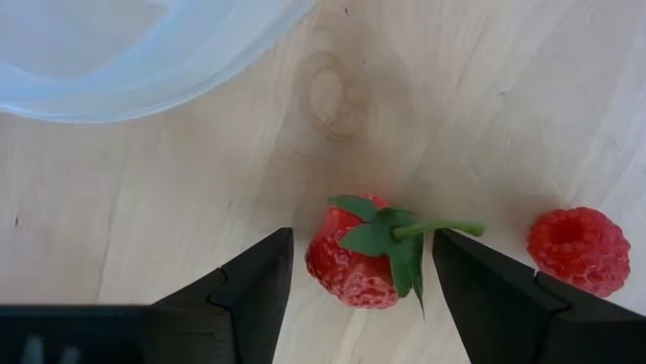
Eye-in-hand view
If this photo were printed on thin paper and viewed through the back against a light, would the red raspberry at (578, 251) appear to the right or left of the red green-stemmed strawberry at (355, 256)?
Left.
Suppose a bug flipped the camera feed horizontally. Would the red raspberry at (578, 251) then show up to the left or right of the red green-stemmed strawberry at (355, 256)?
Left.
